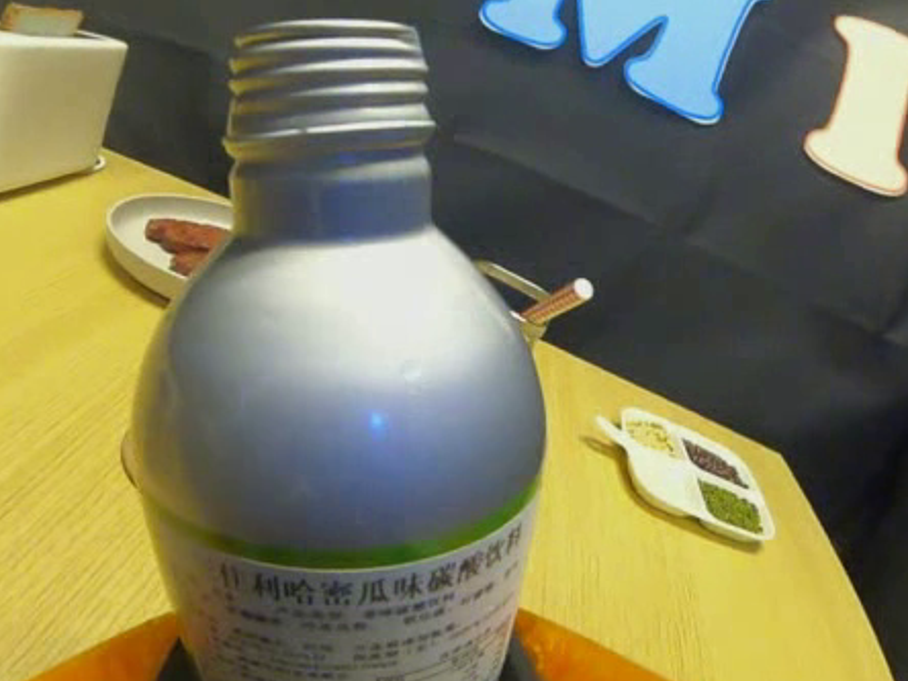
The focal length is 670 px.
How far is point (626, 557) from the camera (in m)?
0.40
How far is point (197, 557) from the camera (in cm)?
9.0
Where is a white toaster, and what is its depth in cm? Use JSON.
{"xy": [7, 95], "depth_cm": 49.8}
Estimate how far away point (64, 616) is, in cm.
24.2
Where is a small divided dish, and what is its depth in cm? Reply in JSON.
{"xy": [690, 473], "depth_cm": 48.5}
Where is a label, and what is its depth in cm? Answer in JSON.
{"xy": [344, 651], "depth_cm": 9.1}
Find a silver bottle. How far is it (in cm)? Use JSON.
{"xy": [334, 446], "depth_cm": 7.9}
